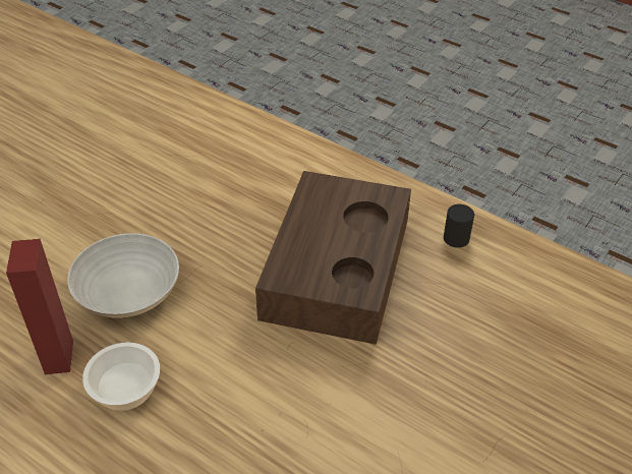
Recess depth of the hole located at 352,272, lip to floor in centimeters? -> 1.3 centimetres
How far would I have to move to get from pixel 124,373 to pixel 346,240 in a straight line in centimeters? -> 27.0 centimetres
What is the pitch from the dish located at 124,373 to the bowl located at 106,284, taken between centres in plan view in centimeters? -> 12.9 centimetres
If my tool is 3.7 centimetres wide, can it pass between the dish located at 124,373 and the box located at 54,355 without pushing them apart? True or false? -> false
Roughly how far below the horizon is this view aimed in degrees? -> 45 deg
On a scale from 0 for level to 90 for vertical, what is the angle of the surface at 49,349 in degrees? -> 90 deg
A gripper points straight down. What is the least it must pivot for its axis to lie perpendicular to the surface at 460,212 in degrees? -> 0 deg
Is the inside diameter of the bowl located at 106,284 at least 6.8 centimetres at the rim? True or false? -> true
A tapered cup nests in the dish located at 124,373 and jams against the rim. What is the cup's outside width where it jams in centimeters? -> 6.4 centimetres
